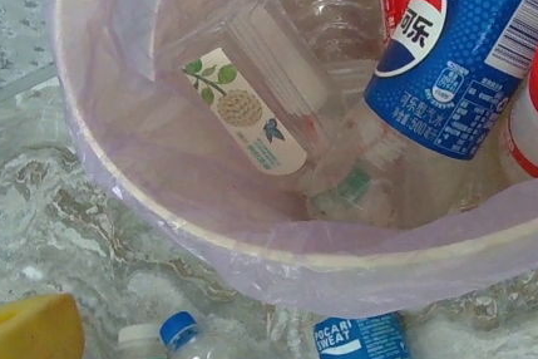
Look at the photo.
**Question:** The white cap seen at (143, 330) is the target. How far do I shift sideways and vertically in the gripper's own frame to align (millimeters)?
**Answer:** left: 156 mm, down: 273 mm

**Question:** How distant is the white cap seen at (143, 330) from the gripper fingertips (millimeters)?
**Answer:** approx. 399 mm

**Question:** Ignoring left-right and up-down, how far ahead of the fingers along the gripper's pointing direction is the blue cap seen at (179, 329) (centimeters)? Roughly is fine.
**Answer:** approx. 24 cm

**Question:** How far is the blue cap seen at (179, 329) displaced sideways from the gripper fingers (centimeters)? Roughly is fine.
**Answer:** left: 12 cm

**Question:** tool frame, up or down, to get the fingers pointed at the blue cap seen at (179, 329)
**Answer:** down

